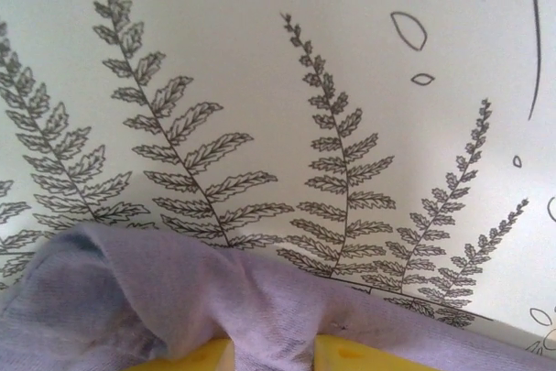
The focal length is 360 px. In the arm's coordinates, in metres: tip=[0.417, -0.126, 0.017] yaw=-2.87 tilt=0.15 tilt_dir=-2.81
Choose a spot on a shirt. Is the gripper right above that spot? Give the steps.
Shirt: pixel (263, 298)
Where the gripper would land: (272, 350)
Gap right in the picture: about -0.003 m
Gap up in the picture: about 0.020 m
Picture right, in the arm's axes = (cos(yaw), sin(yaw)) = (cos(-2.87), sin(-2.87)) = (-0.963, -0.268)
Picture up, in the arm's axes = (-sin(yaw), cos(yaw)) = (0.268, -0.963)
Move = gap right * picture right + gap up * picture up = -0.003 * (-0.963, -0.268) + 0.020 * (0.268, -0.963) = (0.008, -0.018) m
Target = tip + move = (0.417, -0.126) + (0.008, -0.018) = (0.425, -0.144) m
Length of the move = sqrt(0.008^2 + (-0.018)^2) = 0.01970 m
Lined up (within 0.02 m)? 0.01970 < 0.02, so yes
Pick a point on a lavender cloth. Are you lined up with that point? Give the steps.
Lavender cloth: pixel (153, 285)
Where the gripper would land: (272, 350)
Gap right in the picture: about -0.025 m
Gap up in the picture: about 0.030 m
Picture right, in the arm's axes = (cos(yaw), sin(yaw)) = (cos(-2.87), sin(-2.87)) = (-0.963, -0.268)
Picture up, in the arm's axes = (-sin(yaw), cos(yaw)) = (0.268, -0.963)
Move = gap right * picture right + gap up * picture up = -0.025 * (-0.963, -0.268) + 0.030 * (0.268, -0.963) = (0.032, -0.022) m
Target = tip + move = (0.417, -0.126) + (0.032, -0.022) = (0.449, -0.148) m
Length of the move = sqrt(0.032^2 + (-0.022)^2) = 0.039 m
Lined up (within 0.02 m)? 0.039 >= 0.02, so no
